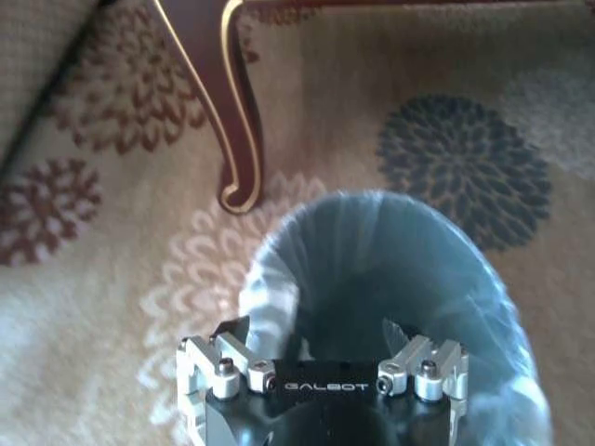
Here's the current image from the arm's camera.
sensor-to-point <194, 140> distance - 71.8 cm
point <402, 268> ↔ point <46, 331> distance - 57.2 cm
sensor-to-point <543, 26> distance - 93.0 cm
measured depth of point <249, 92> - 48.9 cm
point <402, 268> camera distance - 32.7 cm
more remote of point <46, 331> and point <558, 40> - point <558, 40>
point <534, 66> distance from lens - 84.0 cm
